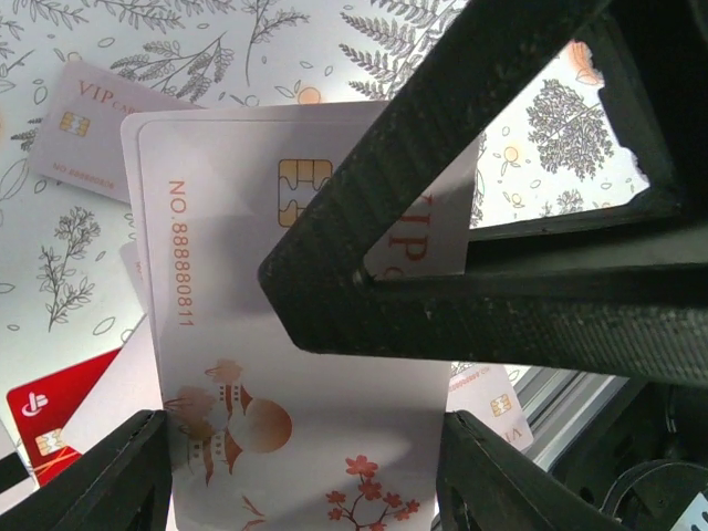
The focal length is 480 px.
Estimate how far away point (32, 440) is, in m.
0.203
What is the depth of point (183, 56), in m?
0.233
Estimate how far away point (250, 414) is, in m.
0.092
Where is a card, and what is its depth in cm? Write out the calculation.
Pixel: (93, 96)
Edges: (88, 189), (131, 82)
Size in pixels = sqrt((131 - 88)^2 + (189 - 82)^2) = 115 px
True size ≈ 5.4 cm
Depth = focal length * true size / size in pixels = 480 * 5.4 / 115 = 22.5 cm
